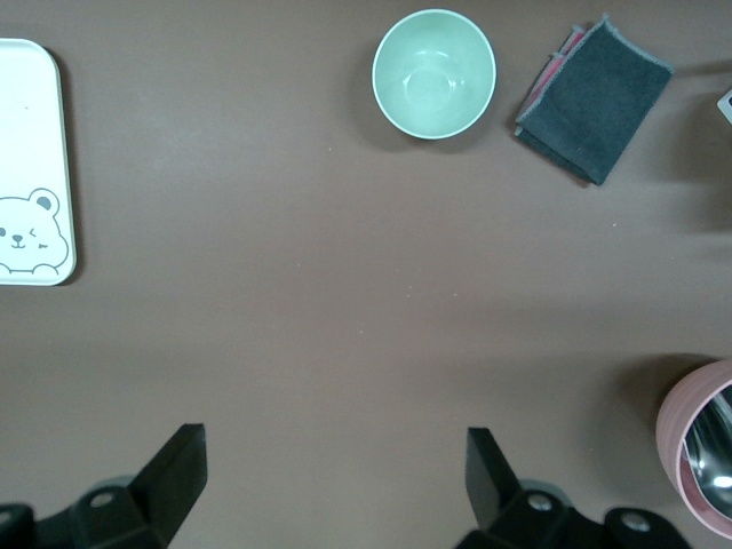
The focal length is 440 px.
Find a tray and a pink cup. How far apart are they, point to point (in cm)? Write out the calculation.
Tray: at (37, 223), depth ≈ 50.6 cm
Pink cup: at (692, 394), depth ≈ 45.6 cm
Gap across the image ≈ 74.2 cm
Depth gap = 50.6 − 45.6 = 5.0 cm
Total distance = √(gap across the image² + depth gap²) = √(74.2² + 5.0²) = 74.4 cm
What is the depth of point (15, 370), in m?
0.541
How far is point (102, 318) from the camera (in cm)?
52.8
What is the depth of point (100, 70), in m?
0.482
